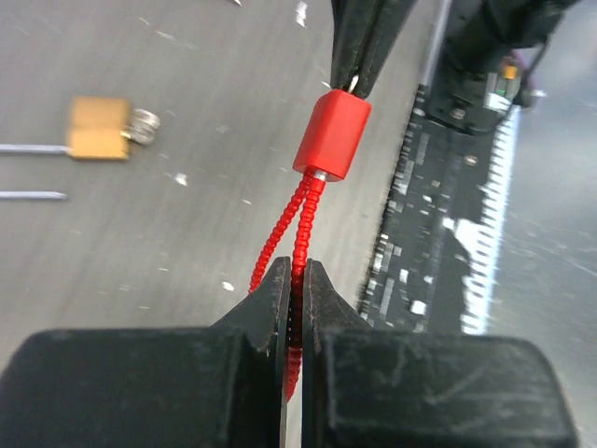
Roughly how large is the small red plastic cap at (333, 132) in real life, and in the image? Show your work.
Real size ~ 2.9 cm
Edges: (320, 169), (348, 93)
Apparent size = sqrt((348 - 320)**2 + (169 - 93)**2) = 81 px
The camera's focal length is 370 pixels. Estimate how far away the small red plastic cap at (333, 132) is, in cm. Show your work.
Distance from the camera = focal length * real size / apparent size = 370 * 2.9 / 81 = 13.2 cm
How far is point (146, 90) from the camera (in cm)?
33.6
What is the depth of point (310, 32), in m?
0.393
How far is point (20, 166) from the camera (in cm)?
29.7
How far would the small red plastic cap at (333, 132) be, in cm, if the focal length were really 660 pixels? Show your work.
Distance from the camera = focal length * real size / apparent size = 660 * 2.9 / 81 = 23.6 cm
